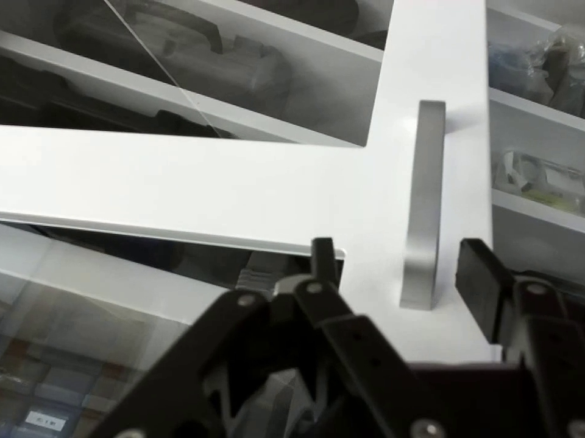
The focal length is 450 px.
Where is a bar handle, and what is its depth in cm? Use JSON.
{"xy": [427, 204], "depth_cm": 18.0}
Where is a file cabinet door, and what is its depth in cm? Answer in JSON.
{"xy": [180, 183], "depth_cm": 22.9}
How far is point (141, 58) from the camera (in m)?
0.63
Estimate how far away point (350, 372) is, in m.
0.09
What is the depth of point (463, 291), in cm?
16.4
